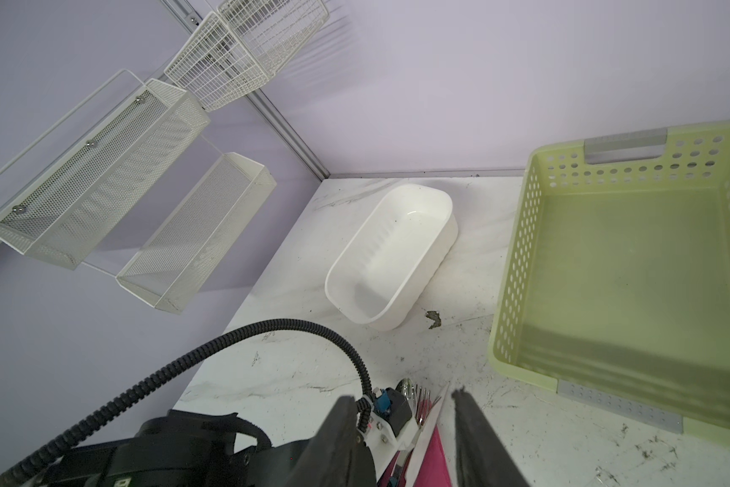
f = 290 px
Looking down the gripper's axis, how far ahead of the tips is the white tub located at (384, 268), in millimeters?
399 millimeters
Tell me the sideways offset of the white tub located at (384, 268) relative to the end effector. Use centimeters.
Left by 2.4 centimeters
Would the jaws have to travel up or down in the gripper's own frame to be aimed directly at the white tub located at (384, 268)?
Down
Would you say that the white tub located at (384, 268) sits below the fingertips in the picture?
No
